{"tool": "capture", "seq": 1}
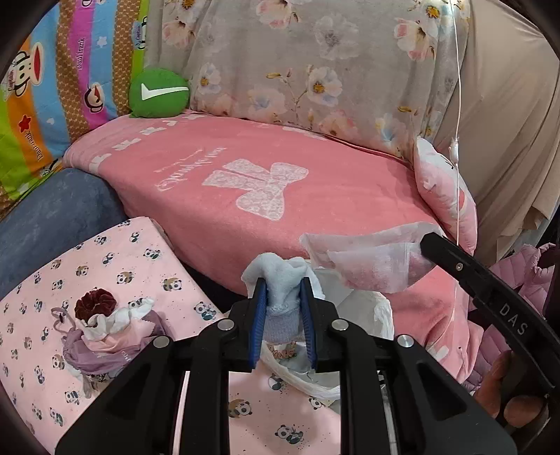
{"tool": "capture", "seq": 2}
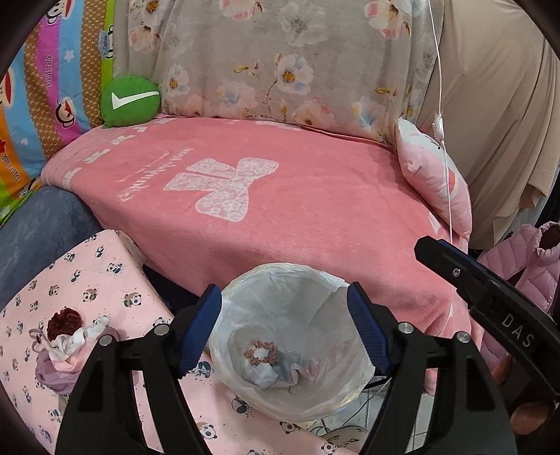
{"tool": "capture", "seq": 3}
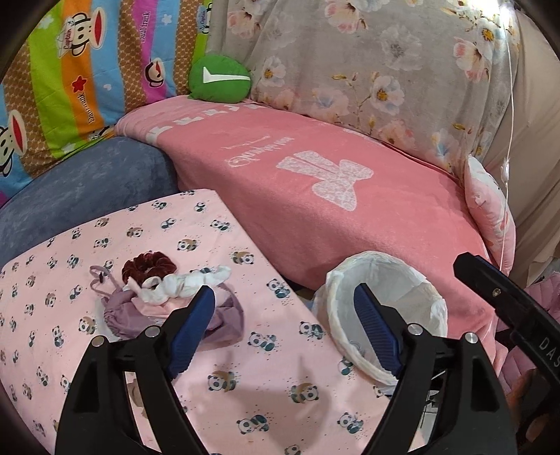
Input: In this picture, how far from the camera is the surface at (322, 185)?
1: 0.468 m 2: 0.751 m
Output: 1
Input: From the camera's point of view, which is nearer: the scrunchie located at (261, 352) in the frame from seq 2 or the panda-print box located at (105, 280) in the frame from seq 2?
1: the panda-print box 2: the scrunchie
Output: 1
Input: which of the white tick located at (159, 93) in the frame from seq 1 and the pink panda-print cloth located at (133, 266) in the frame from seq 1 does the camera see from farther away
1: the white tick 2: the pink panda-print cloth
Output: 1
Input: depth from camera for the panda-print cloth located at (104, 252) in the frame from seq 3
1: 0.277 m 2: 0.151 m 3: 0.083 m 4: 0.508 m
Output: 1
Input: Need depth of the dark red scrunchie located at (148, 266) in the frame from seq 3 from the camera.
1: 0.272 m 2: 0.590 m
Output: 1
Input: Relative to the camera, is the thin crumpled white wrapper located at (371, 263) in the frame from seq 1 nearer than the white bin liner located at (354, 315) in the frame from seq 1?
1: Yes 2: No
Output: 1
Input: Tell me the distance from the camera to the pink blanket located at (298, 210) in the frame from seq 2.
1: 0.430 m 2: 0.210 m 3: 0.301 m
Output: 1
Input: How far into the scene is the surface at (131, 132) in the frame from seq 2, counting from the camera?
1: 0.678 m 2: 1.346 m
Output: 1
